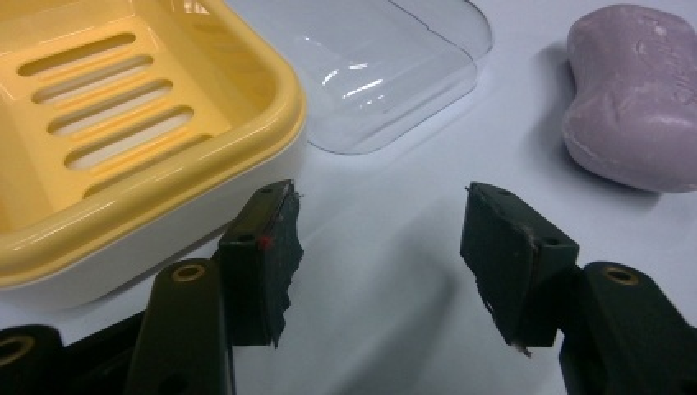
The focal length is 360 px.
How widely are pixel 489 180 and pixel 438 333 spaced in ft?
0.20

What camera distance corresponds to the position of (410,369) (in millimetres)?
97

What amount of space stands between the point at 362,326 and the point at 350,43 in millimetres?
130

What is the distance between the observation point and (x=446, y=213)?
124mm

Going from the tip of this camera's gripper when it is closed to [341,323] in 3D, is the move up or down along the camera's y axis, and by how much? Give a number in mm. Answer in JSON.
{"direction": "down", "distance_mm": 28}

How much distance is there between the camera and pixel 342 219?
119 mm

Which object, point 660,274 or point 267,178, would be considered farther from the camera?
point 660,274

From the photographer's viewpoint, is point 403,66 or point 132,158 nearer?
point 132,158

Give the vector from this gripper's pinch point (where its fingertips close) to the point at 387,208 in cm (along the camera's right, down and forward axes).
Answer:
(0.4, -0.4, 1.0)

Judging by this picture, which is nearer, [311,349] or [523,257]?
[523,257]

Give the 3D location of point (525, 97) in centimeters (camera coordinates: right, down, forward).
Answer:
(7.9, -4.5, 16.0)

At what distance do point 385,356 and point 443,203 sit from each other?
5.5cm

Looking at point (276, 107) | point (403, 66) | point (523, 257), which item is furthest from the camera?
point (403, 66)

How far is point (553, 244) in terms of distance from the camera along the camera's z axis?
2.69 inches

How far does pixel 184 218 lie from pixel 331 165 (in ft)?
0.18

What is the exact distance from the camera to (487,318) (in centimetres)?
10.6

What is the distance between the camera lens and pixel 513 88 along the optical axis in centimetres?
16.3

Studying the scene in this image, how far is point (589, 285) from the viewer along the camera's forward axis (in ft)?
0.21

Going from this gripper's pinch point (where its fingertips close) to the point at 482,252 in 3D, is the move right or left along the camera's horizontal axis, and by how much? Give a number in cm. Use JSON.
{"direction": "right", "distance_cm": 2.3}

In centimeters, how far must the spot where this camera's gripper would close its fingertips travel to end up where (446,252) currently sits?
2.5

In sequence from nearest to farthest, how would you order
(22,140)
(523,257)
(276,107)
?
(523,257), (276,107), (22,140)

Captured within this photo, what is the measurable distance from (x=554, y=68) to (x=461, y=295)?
132 millimetres

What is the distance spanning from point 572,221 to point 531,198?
0.62 inches

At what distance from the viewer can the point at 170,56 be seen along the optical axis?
0.14 meters

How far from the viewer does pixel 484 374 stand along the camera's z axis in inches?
3.84

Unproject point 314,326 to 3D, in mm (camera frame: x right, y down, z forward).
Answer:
(-10, 36, 101)

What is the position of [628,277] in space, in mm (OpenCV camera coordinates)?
(51, 14, 65)
